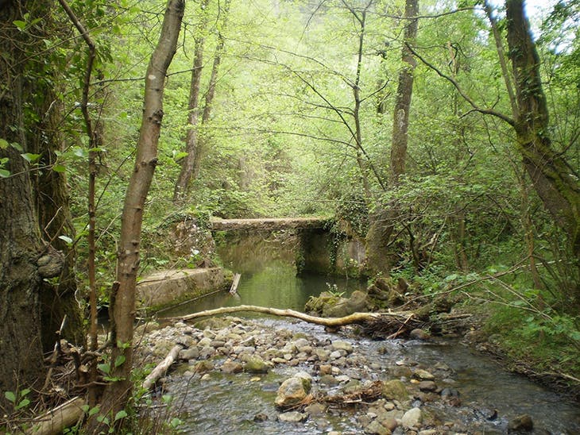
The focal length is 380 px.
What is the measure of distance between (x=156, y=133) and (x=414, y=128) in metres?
7.59

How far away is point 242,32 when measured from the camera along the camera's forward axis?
35.2 feet

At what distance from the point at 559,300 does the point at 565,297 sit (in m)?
0.07

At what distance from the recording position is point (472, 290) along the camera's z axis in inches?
269

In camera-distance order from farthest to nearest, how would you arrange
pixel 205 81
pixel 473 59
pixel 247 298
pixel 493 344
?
1. pixel 205 81
2. pixel 247 298
3. pixel 473 59
4. pixel 493 344

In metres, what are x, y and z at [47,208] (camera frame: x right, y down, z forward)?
(-2.21, -0.08, 3.46)

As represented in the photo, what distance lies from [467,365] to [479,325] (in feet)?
4.91

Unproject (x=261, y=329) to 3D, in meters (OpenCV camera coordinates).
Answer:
(-0.51, 2.02, 6.86)

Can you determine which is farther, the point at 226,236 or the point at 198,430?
the point at 226,236

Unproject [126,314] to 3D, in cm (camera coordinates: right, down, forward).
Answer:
(-94, 56, 217)

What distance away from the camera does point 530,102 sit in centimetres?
443

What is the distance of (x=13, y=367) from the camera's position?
7.30 feet

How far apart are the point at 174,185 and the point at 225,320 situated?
682 centimetres

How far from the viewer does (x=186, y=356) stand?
516 cm

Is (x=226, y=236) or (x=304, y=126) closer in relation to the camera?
(x=304, y=126)

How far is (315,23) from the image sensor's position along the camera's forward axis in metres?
10.4

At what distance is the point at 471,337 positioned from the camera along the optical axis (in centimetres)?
576

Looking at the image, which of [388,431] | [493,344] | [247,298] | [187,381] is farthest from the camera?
[247,298]

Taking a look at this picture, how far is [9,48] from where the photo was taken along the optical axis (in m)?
2.38

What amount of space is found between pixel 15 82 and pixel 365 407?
3.89 meters

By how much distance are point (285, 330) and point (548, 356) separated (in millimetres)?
3737

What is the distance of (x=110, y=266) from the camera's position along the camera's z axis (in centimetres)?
359

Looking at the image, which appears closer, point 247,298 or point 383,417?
point 383,417
